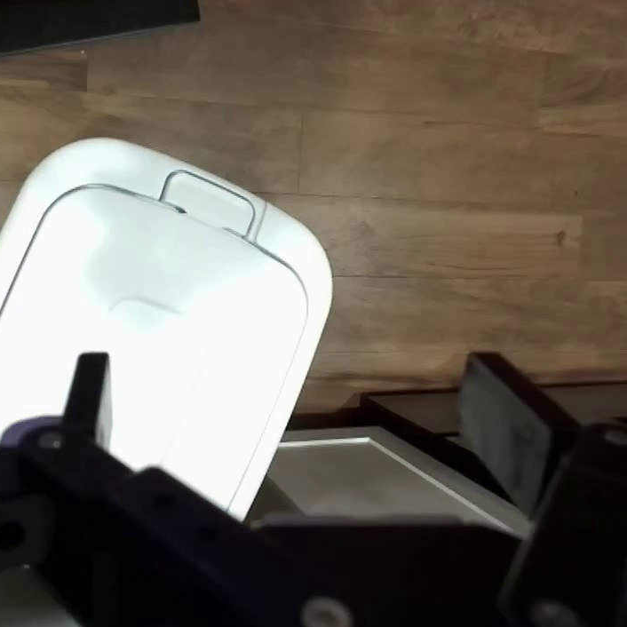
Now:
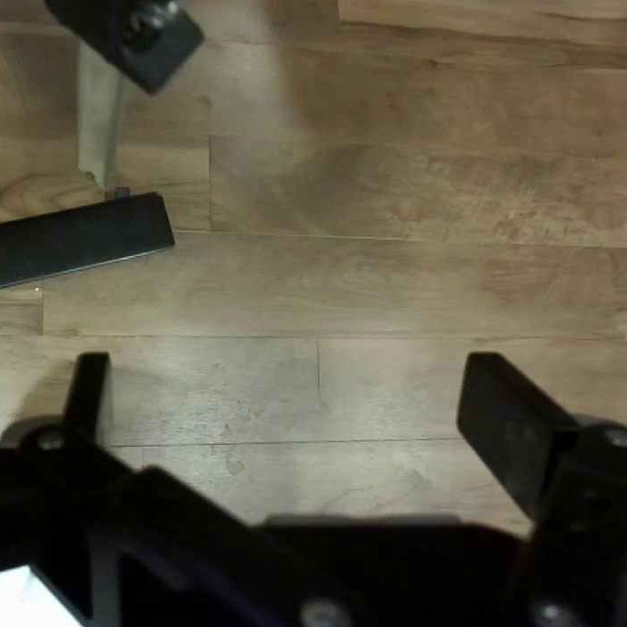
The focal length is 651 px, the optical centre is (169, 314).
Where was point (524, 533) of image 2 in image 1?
[437, 272]
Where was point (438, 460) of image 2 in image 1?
[383, 214]
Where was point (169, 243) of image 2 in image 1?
[195, 19]
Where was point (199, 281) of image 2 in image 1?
[213, 55]
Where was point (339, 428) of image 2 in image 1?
[312, 185]
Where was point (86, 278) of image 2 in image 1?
[122, 45]
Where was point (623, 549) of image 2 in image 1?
on the gripper
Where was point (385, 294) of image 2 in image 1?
[362, 78]
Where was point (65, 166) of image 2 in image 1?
out of view
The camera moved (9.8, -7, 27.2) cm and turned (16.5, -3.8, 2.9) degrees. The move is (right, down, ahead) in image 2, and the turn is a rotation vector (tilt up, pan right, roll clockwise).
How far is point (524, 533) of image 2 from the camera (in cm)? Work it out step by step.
In image 1: (437, 272)
Lens distortion: small
With the camera's turn undone = (437, 272) rotated by (-16.5, 3.8, -2.9) degrees = (498, 448)
Shift in y = 448 - 533 = -85 px
Pixels from centre = 448 - 314 = 134 px
Depth = (focal length * move down - pixels from centre * move ahead) / shift = (651 * (-7) - 134 * 27.2) / (-85) = (-4557 - 3644.8) / (-85) = -8201.8 / (-85) = 96.5 cm
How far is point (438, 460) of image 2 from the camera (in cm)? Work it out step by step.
In image 1: (383, 214)
Lens distortion: small
With the camera's turn undone = (383, 214) rotated by (-16.5, 3.8, -2.9) degrees = (430, 391)
Shift in y = 391 - 460 = -69 px
Pixels from centre = 391 - 314 = 77 px
Depth = (focal length * move down - pixels from centre * move ahead) / shift = (651 * (-7) - 77 * 27.2) / (-69) = (-4557 - 2094.4) / (-69) = -6651.4 / (-69) = 96.4 cm
